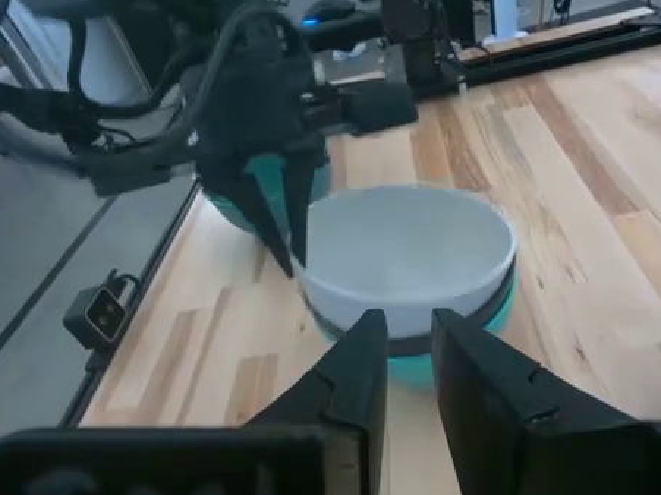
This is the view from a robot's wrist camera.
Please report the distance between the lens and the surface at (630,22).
71.5 cm.
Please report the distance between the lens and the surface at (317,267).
34.3 cm.
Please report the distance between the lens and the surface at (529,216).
47.0 cm.
